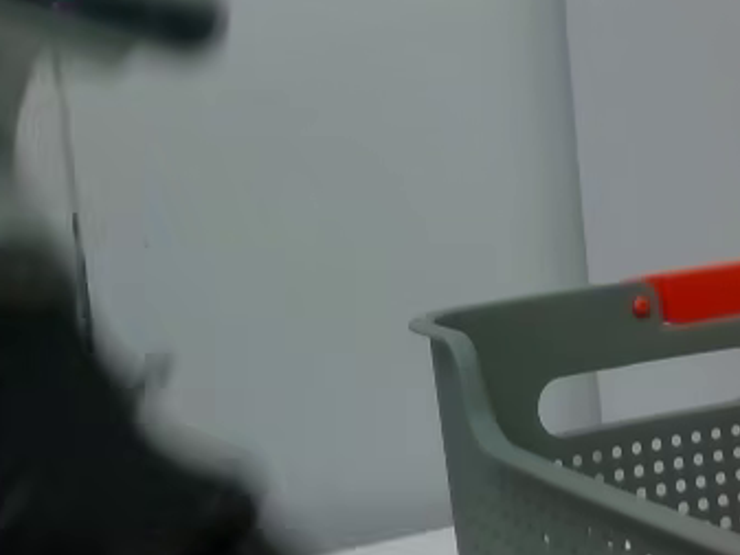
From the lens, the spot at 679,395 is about 0.901 m away.
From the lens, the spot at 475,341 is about 0.571 m away.
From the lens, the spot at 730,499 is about 0.627 m away.
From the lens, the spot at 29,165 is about 0.842 m away.
